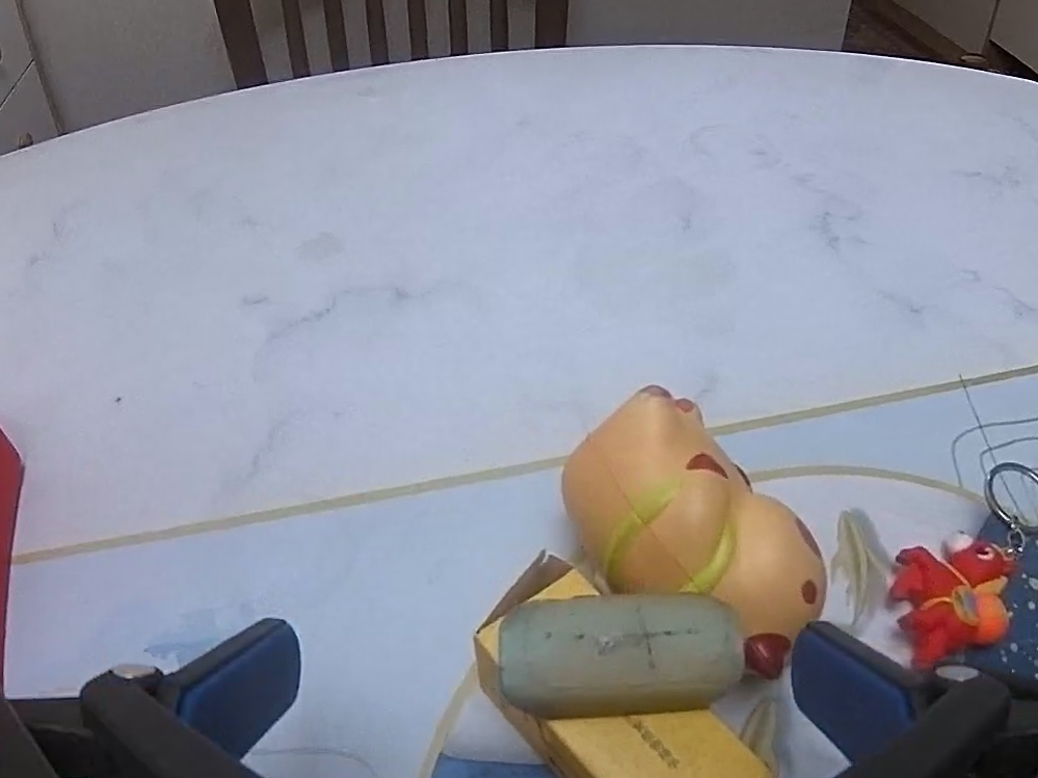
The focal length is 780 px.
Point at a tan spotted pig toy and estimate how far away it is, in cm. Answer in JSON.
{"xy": [688, 529], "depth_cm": 17.4}
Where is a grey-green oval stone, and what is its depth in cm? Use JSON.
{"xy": [617, 655], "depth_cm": 15.1}
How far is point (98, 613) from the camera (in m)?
0.202
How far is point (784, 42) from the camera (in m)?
1.123
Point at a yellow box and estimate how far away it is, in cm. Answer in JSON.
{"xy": [649, 761], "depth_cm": 15.2}
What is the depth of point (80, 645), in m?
0.195
